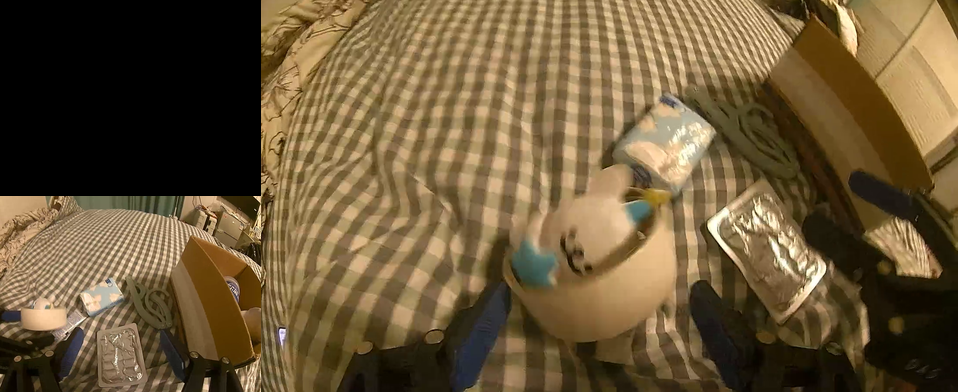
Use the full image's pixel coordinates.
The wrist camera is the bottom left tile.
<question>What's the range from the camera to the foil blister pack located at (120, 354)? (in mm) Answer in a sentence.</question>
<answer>The range from the camera to the foil blister pack located at (120, 354) is 161 mm.</answer>
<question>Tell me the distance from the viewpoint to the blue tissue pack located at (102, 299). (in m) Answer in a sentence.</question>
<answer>The range from the camera to the blue tissue pack located at (102, 299) is 0.211 m.</answer>
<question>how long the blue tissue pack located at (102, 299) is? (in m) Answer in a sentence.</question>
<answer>In the real world, the longest dimension of the blue tissue pack located at (102, 299) is about 0.072 m.</answer>
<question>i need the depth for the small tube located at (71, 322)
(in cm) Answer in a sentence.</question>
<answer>The camera is separated from the small tube located at (71, 322) by 20.3 cm.</answer>
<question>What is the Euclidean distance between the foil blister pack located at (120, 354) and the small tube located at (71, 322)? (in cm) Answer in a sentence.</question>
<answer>Going straight from the foil blister pack located at (120, 354) to the small tube located at (71, 322) covers 10.5 cm.</answer>
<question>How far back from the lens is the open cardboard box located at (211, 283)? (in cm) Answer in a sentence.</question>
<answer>Seen from the camera, the open cardboard box located at (211, 283) lies at a depth of 10.3 cm.</answer>
